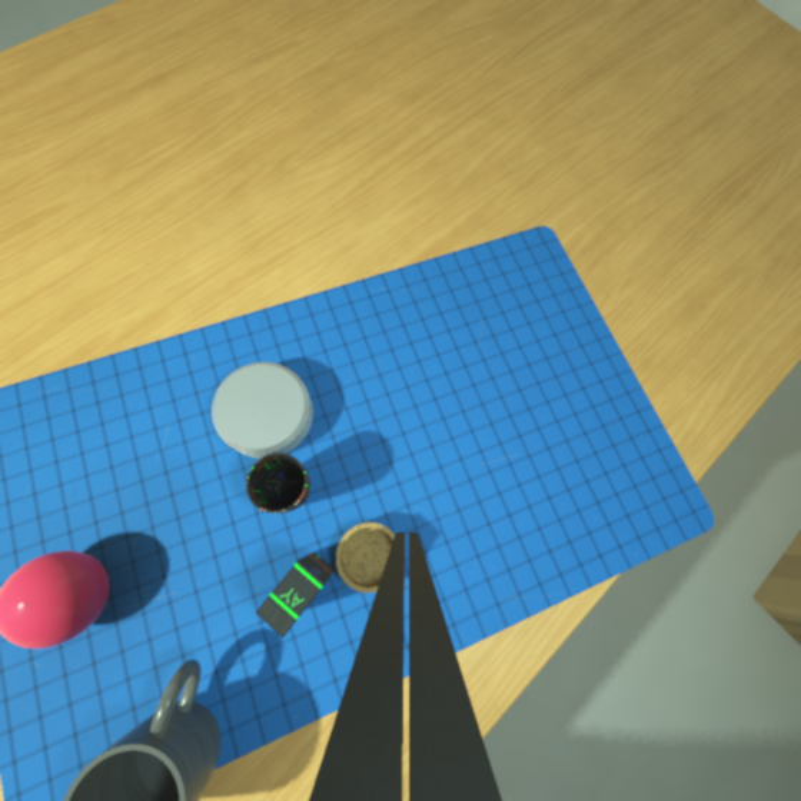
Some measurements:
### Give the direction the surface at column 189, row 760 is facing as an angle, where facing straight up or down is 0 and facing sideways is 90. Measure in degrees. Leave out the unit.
88

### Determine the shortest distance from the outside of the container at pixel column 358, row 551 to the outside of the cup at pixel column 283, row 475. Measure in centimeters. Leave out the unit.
4

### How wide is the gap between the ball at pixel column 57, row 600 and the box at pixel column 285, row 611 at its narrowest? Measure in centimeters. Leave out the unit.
13

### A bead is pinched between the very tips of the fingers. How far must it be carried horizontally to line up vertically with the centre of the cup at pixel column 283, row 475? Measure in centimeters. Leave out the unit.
8

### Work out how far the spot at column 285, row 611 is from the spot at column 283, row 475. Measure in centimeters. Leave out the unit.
13

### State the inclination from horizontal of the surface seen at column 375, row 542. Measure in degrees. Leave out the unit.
0

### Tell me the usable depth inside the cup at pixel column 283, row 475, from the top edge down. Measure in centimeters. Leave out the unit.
7

